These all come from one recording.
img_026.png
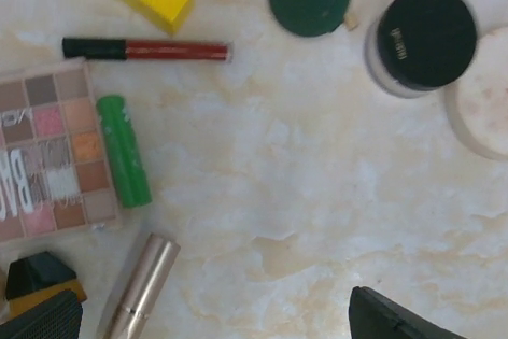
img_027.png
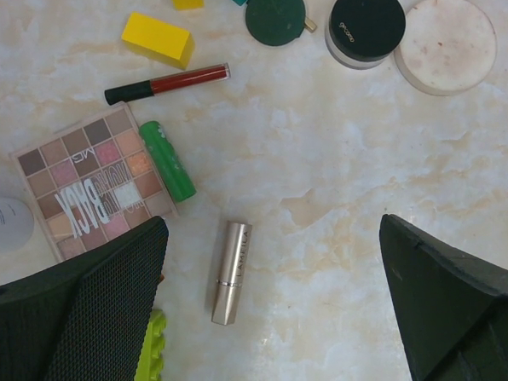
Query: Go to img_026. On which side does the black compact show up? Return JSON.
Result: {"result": "right"}
